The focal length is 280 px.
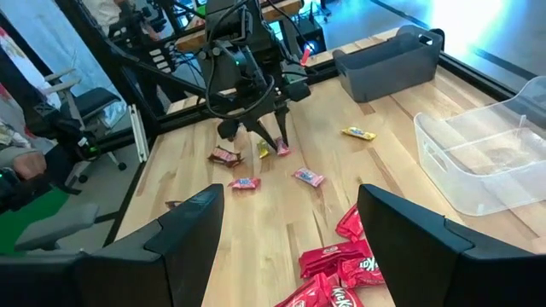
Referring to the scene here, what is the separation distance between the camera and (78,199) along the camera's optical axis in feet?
6.912

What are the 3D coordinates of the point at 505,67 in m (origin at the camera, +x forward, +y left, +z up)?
(1.709, -1.466, 0.542)

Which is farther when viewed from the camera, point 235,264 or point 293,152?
point 293,152

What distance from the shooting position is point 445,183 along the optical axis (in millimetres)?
349

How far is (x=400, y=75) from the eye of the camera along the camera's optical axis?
21.57 inches

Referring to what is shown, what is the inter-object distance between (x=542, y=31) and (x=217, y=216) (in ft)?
8.857

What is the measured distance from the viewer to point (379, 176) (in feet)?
1.394

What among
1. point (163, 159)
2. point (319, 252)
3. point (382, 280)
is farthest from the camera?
point (163, 159)

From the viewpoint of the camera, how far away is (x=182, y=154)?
0.654 m

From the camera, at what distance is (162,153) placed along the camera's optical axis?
68.5 cm

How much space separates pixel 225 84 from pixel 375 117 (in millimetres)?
294

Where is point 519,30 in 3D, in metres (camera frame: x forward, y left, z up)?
(1.948, -1.766, 0.886)

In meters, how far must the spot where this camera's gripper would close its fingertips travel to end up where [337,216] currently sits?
0.308

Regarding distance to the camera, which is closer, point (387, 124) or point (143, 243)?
point (143, 243)

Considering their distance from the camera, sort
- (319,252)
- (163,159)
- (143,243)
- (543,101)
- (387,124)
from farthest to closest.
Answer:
1. (163,159)
2. (387,124)
3. (543,101)
4. (319,252)
5. (143,243)

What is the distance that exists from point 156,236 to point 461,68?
2.092ft

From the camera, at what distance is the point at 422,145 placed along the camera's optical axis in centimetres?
39.1

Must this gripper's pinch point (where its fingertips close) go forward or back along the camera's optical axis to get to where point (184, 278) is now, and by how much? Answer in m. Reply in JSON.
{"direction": "back", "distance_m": 0.042}

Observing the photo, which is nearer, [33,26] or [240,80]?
[240,80]

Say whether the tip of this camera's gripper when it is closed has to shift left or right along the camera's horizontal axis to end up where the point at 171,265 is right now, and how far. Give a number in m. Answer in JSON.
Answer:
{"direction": "left", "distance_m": 0.033}

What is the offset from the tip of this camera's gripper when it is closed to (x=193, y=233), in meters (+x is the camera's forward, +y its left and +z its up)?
(-0.038, 0.031, -0.002)

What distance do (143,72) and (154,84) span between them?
0.301 feet

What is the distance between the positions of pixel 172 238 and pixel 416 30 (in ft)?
2.258

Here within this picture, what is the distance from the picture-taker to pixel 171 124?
0.758 m

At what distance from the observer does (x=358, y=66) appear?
64.3 centimetres

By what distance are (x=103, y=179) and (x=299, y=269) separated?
2.325 meters

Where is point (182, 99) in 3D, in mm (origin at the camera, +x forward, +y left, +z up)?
(828, 274, 165)
